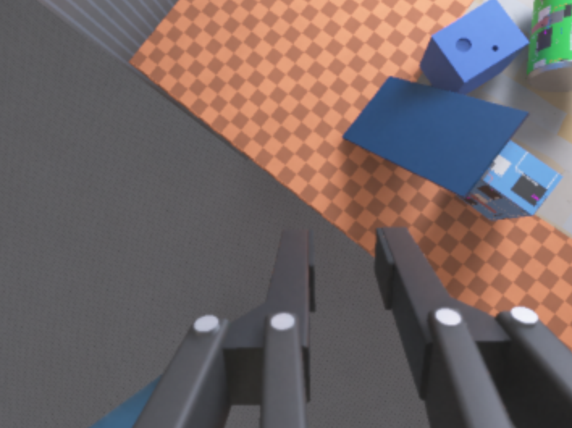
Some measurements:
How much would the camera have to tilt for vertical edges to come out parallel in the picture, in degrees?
80 degrees

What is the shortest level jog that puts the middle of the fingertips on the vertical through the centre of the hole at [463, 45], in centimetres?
23.3cm

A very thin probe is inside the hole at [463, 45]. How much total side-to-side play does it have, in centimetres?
1.6cm

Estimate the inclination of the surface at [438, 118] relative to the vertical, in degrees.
52 degrees

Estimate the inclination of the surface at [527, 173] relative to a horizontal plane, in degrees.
0 degrees

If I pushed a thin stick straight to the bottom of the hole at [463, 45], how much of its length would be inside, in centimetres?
0.5cm

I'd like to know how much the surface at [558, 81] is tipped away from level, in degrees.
90 degrees

